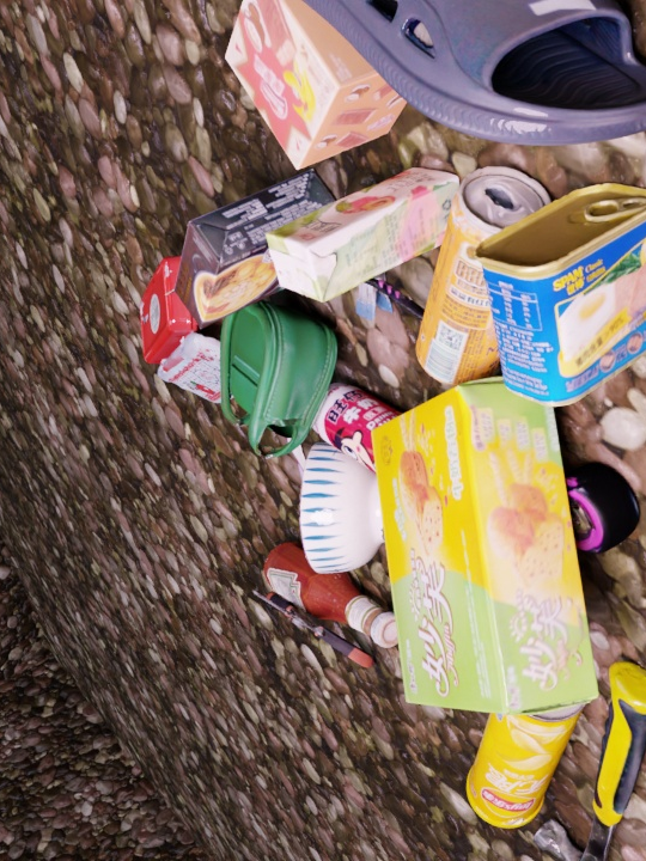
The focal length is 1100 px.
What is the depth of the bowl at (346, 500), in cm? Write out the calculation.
Edges: (324, 443), (336, 573)
True size ~ 11.4 cm
Apparent size = sqrt((336 - 324)**2 + (573 - 443)**2) = 131 px
Distance = focal length * true size / apparent size = 1100 * 11.4 / 131 = 95.7 cm
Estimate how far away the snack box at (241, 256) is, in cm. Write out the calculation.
Edges: (177, 282), (334, 198)
True size ~ 14.0 cm
Apparent size = sqrt((334 - 177)**2 + (282 - 198)**2) = 178 px
Distance = focal length * true size / apparent size = 1100 * 14.0 / 178 = 86.5 cm
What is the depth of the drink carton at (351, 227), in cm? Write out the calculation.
Edges: (276, 277), (460, 185)
True size ~ 13.2 cm
Apparent size = sqrt((460 - 276)**2 + (277 - 185)**2) = 206 px
Distance = focal length * true size / apparent size = 1100 * 13.2 / 206 = 70.5 cm
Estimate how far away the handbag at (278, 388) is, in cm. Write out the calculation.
Edges: (266, 301), (266, 456)
True size ~ 13.2 cm
Apparent size = 456 - 301 = 155 px
Distance = focal length * true size / apparent size = 1100 * 13.2 / 155 = 93.7 cm
